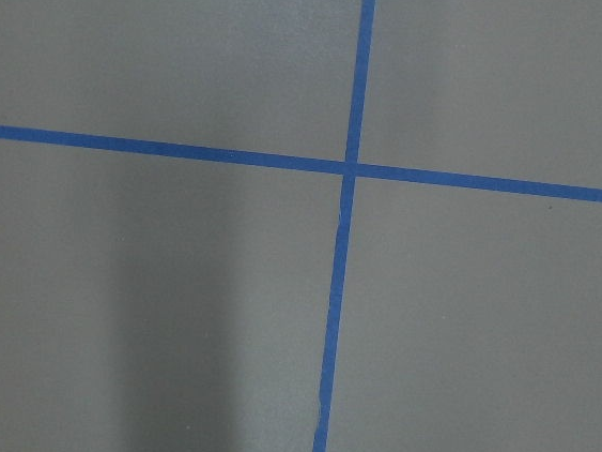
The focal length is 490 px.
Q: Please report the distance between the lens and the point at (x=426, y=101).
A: 39.0 centimeters or so.
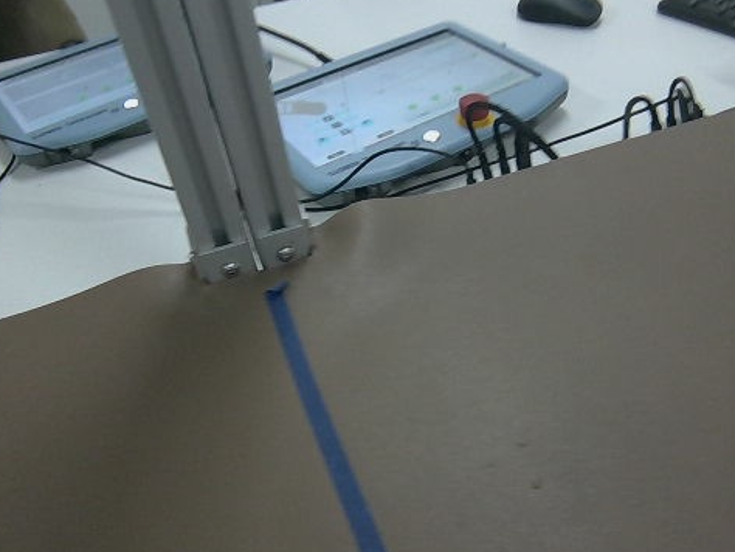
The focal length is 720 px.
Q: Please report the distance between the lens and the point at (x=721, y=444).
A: 30.4 centimeters or so.
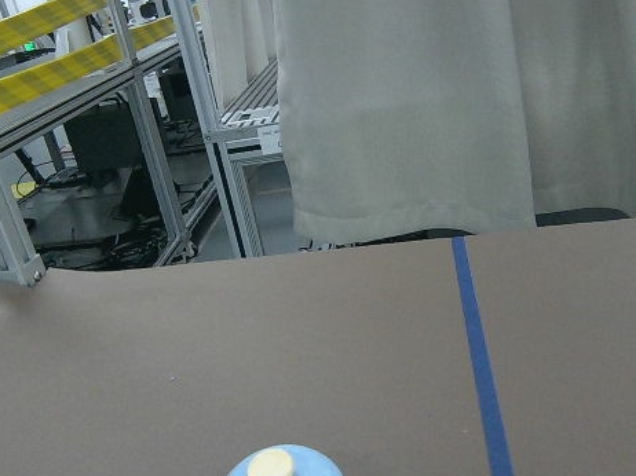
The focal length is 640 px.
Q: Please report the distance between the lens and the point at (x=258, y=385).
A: 40.4 centimeters or so.
